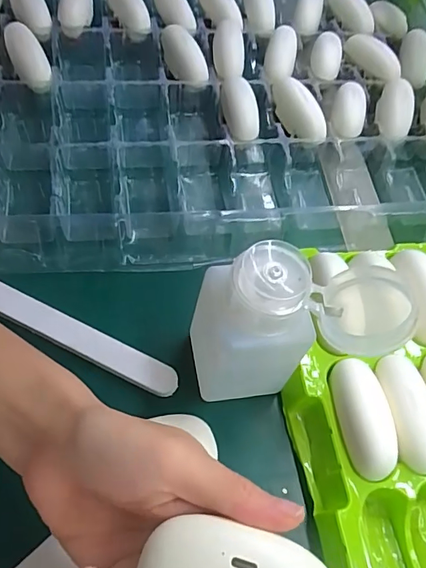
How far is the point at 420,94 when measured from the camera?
1.460 feet

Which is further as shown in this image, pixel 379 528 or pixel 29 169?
pixel 29 169

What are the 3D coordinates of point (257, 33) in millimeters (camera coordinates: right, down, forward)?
(40, -224, 449)

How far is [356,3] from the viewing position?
1.627 feet

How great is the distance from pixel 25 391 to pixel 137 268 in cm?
13.8

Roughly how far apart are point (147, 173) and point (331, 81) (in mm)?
183

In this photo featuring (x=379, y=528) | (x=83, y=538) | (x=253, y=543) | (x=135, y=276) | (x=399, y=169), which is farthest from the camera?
(x=399, y=169)

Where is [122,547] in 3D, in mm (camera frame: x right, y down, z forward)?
(-37, 108, 180)

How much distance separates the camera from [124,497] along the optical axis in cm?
16.7

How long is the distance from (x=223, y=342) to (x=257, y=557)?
0.328 ft

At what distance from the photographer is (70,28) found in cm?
42.7

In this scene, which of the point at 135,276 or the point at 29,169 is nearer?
the point at 135,276

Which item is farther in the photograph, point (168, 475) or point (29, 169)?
point (29, 169)

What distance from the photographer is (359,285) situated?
226mm

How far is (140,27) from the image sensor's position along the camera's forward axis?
1.450ft

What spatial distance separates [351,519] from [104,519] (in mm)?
129

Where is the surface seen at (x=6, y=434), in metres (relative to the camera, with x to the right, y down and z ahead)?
(-0.094, 0.069, 0.205)

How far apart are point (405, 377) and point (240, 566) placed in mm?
162

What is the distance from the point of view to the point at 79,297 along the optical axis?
1.055 ft

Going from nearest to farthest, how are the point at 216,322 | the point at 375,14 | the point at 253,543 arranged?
the point at 253,543 → the point at 216,322 → the point at 375,14

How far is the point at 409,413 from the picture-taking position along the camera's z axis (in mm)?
257

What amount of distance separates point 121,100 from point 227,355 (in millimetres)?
276

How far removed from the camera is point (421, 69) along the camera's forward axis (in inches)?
17.76
